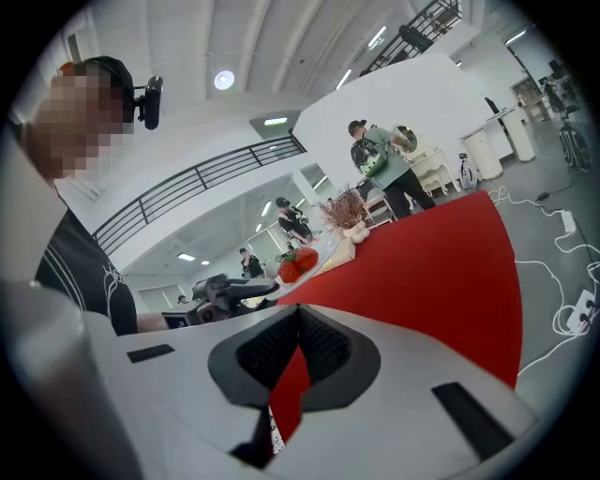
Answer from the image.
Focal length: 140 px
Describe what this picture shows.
A fisheye view past a gripper's dark jaws shows a red-topped table with a few items on it, a person in a cap close by on the left, and other people further back in a big white room.
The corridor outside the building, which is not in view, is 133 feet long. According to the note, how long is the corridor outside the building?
133 feet
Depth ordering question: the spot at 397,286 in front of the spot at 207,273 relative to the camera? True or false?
True.
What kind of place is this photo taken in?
It is a large indoor space with white walls, a high ceiling and a railed upper level.
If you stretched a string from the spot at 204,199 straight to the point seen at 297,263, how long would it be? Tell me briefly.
~3.18 m
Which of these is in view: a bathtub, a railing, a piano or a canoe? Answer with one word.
Railing
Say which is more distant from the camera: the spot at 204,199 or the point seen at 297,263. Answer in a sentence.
The spot at 204,199 is further.
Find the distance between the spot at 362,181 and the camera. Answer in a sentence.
The camera is 2.54 m from the spot at 362,181.
